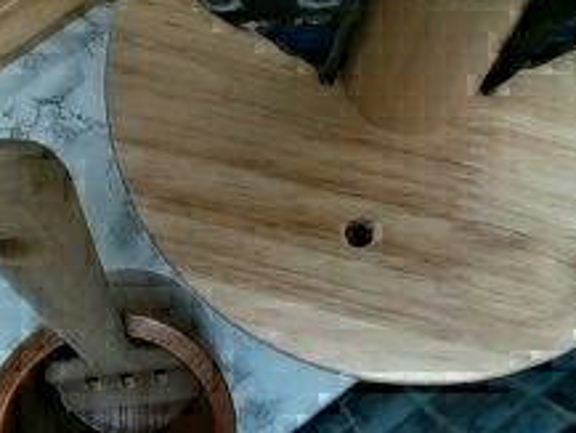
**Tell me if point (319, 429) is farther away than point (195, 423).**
Yes.

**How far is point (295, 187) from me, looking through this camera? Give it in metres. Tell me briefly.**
Estimated at 0.175 meters.

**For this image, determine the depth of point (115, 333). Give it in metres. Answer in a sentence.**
Its depth is about 0.251 meters.

